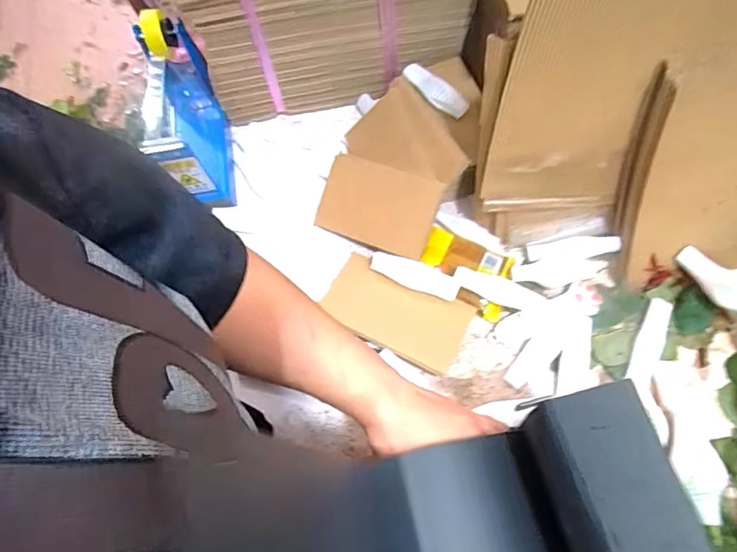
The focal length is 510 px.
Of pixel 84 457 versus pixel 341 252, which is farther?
pixel 341 252

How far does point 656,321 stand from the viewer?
47.2 centimetres

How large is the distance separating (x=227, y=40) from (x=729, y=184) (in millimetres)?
507

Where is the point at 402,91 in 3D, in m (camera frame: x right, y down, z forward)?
(0.038, -0.201, 0.550)

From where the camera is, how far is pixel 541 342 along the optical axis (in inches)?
18.96

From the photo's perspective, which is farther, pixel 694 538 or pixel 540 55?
pixel 540 55

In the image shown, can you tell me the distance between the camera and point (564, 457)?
270mm

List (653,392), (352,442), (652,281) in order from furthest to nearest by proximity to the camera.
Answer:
(652,281), (653,392), (352,442)

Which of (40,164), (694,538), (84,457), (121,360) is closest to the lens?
(84,457)

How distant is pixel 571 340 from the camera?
0.479 m

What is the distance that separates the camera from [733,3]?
1.092 ft

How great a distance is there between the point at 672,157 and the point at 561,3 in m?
0.183

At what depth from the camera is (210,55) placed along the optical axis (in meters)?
0.553

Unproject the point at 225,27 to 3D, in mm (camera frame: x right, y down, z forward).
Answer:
(-140, -247, 518)

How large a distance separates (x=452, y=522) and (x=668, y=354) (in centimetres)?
29.1

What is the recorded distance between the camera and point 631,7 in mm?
331

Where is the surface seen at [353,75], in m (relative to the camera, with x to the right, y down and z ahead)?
(-0.016, -0.236, 0.601)

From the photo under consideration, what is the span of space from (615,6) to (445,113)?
223 millimetres

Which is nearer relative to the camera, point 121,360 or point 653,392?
point 121,360

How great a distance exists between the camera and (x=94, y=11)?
2.390m

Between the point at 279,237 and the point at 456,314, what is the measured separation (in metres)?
0.222

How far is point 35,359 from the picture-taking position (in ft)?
0.511
